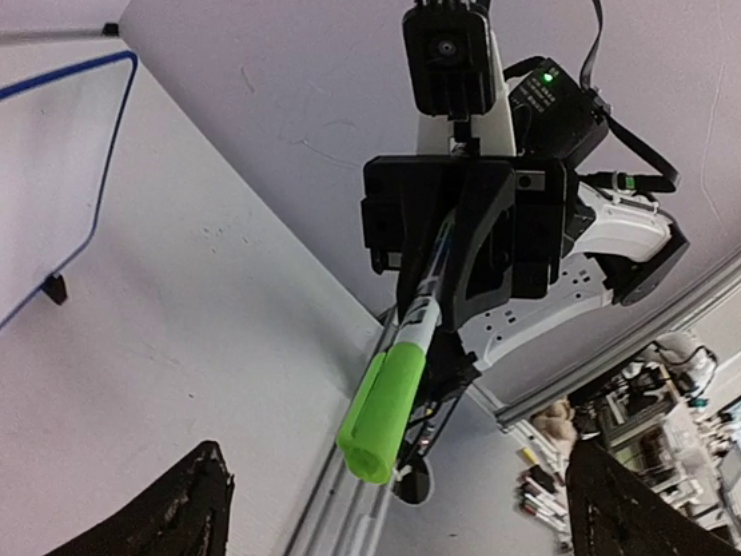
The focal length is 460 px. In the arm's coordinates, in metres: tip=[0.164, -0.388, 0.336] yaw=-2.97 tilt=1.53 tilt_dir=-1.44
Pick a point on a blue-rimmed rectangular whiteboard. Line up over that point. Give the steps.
Blue-rimmed rectangular whiteboard: pixel (54, 123)
Where the gripper would land: (394, 470)
Offset right in the picture: about -0.200 m
Offset up in the picture: about 0.190 m
Picture right, in the arm's axes = (cos(yaw), sin(yaw)) = (cos(-2.97), sin(-2.97)) = (-0.985, -0.171)
Picture up, in the arm's axes = (-sin(yaw), cos(yaw)) = (0.171, -0.985)
Move = offset right * picture right + offset up * picture up = -0.200 * (-0.985, -0.171) + 0.190 * (0.171, -0.985) = (0.229, -0.153) m
Goal = tip + move = (0.164, -0.388) + (0.229, -0.153) = (0.393, -0.541) m
Length of the move = sqrt(0.229^2 + (-0.153)^2) = 0.275 m
Lined up already (within 0.02 m)? 0.275 >= 0.02, so no
